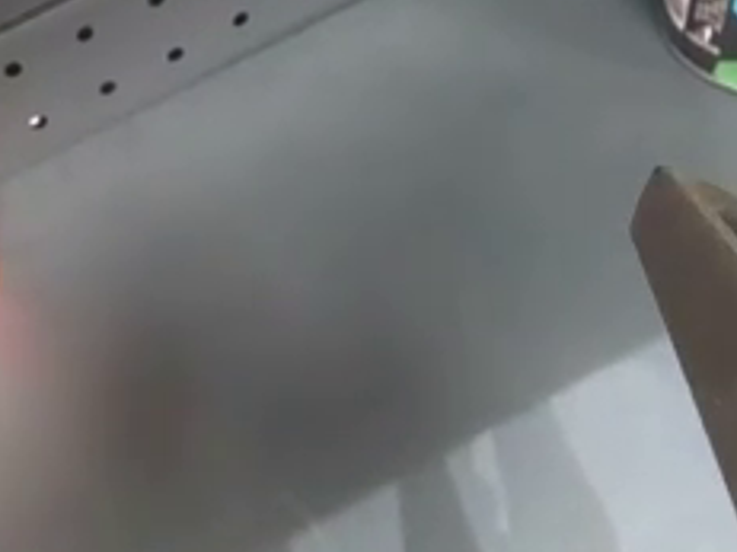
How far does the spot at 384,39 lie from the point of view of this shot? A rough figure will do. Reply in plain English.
Around 35 cm.

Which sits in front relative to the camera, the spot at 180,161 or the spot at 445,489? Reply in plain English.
I'd say the spot at 445,489.

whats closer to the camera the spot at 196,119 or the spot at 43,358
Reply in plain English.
That's the spot at 43,358.

